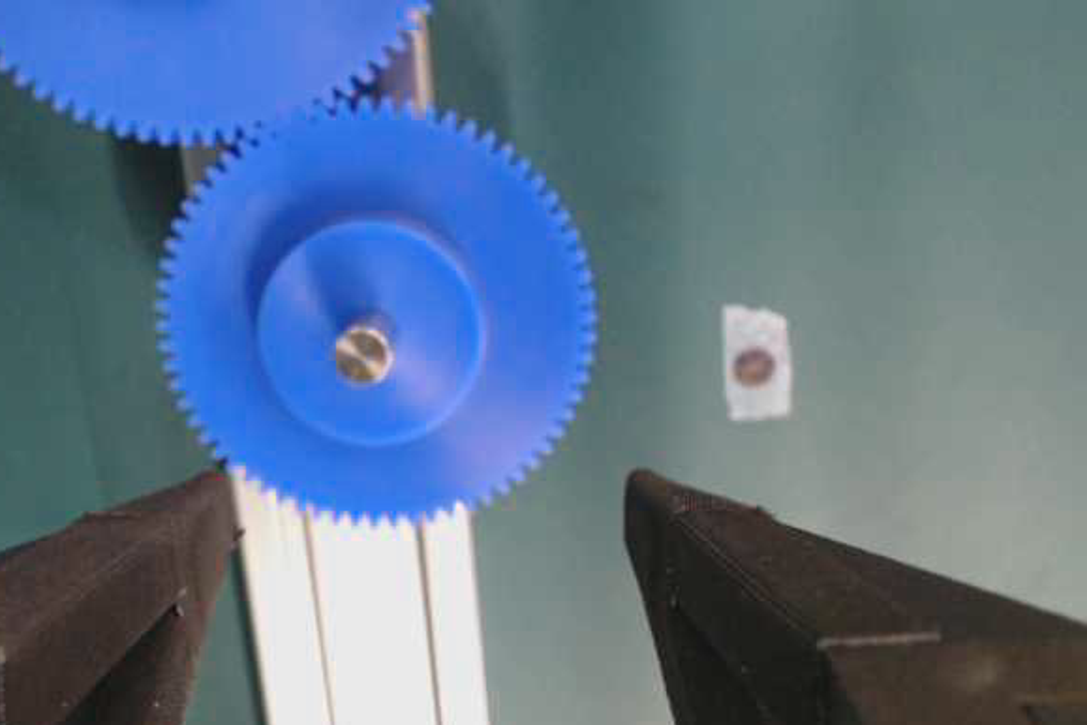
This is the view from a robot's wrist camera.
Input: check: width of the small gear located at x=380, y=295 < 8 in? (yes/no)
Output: yes
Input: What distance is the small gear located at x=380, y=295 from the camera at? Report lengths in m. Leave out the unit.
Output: 0.26
